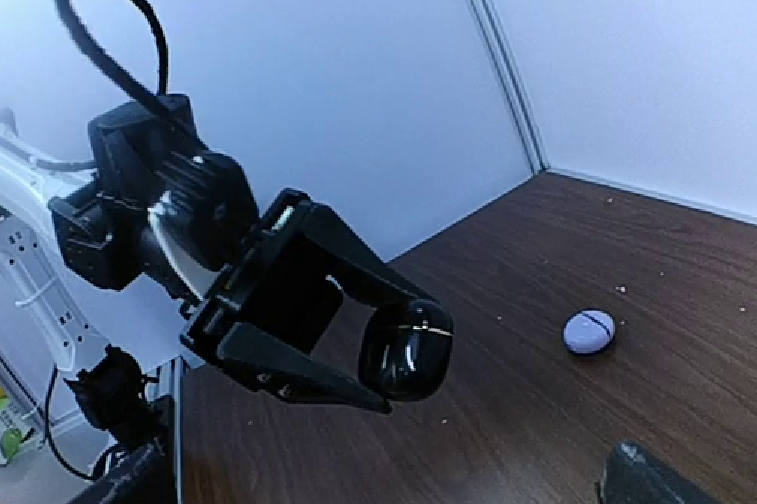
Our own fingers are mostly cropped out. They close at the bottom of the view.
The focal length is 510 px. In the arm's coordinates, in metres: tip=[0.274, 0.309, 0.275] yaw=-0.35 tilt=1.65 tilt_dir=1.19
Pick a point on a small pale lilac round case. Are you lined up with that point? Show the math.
Small pale lilac round case: pixel (587, 329)
Spot straight below the gripper: below the picture
Error right in the picture ≈ 0.112 m
Error up in the picture ≈ 0.320 m
Picture right, in the arm's axes = (cos(yaw), sin(yaw)) = (cos(-0.35), sin(-0.35)) = (0.939, -0.343)
Picture up, in the arm's axes = (-sin(yaw), cos(yaw)) = (0.343, 0.939)
Move = error right × picture right + error up × picture up = 0.112 × (0.939, -0.343) + 0.320 × (0.343, 0.939) = (0.215, 0.262) m
Target = tip + move = (0.274, 0.309) + (0.215, 0.262) = (0.489, 0.571) m
Distance to move = √(0.215² + 0.262²) = 0.339 m
Lined up (within 0.02 m)? 0.339 ≥ 0.02, so no
